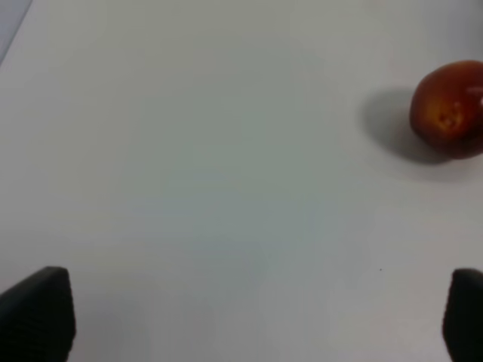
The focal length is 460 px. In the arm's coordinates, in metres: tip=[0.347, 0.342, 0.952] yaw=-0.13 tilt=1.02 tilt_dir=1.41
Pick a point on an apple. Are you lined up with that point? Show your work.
Apple: pixel (447, 105)
Going straight down, the gripper lands: below the image
Error right in the image ≈ 0.157 m
Error up in the image ≈ 0.204 m
Image right, in the arm's axes = (cos(yaw), sin(yaw)) = (cos(-0.13), sin(-0.13)) = (0.992, -0.130)
Image up, in the arm's axes = (-sin(yaw), cos(yaw)) = (0.130, 0.992)
Move = error right × image right + error up × image up = 0.157 × (0.992, -0.130) + 0.204 × (0.130, 0.992) = (0.182, 0.182) m
Goal = tip + move = (0.347, 0.342) + (0.182, 0.182) = (0.529, 0.524) m
Length of the move = √(0.182² + 0.182²) = 0.257 m
Lined up (within 0.02 m)? 0.257 ≥ 0.02, so no
